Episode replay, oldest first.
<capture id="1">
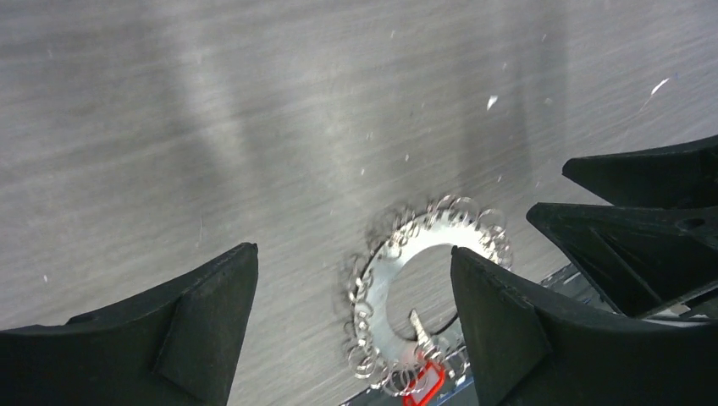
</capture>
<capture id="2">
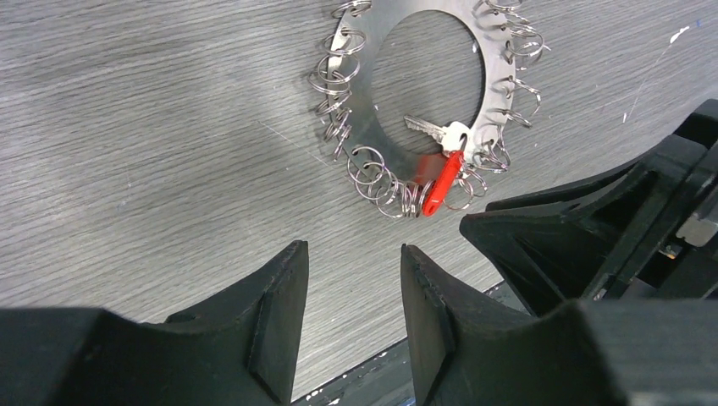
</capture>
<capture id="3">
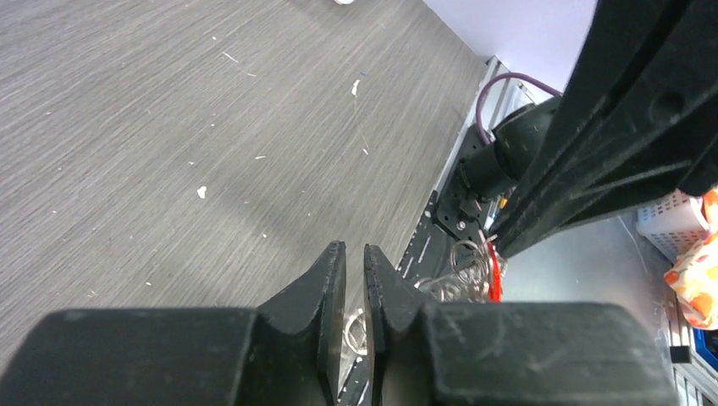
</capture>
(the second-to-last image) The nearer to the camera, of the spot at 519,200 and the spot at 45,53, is the spot at 45,53.
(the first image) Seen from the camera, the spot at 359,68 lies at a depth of 0.218 m.
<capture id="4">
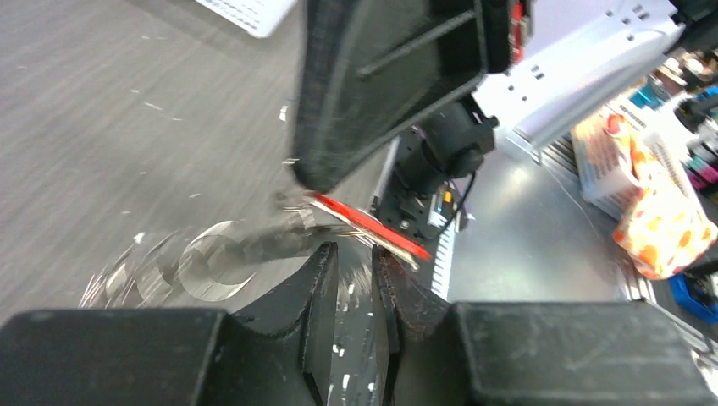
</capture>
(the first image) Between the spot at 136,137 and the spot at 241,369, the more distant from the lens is the spot at 241,369.
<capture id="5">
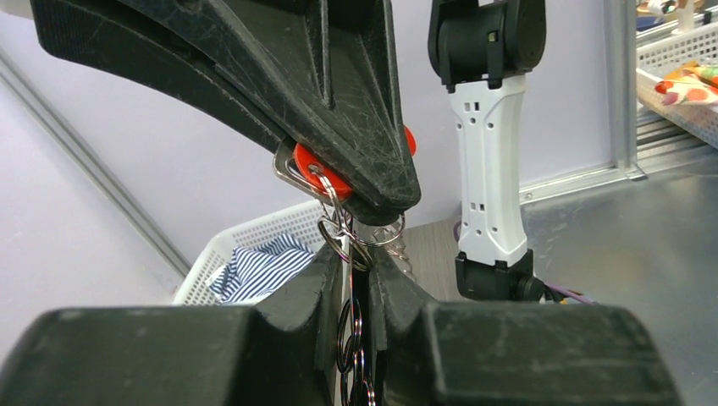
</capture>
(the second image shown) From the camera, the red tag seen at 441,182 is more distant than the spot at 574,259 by 0.079 m.
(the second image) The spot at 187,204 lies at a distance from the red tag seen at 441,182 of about 0.153 m.
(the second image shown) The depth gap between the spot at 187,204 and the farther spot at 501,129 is 0.077 m.
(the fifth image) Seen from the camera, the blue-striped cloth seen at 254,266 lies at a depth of 0.763 m.
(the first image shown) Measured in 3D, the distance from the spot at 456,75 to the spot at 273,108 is 0.130 m.
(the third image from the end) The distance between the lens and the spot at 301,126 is 0.384 m.
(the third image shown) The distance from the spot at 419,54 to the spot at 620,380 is 0.576 m.
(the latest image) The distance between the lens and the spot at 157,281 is 0.891 m.
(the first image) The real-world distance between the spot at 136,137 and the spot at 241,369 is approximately 0.155 m.
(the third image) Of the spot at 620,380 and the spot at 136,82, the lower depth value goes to the spot at 620,380.
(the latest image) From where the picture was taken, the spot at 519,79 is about 0.332 m away.
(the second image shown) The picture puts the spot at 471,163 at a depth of 0.260 m.
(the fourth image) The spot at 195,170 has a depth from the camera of 0.374 m.
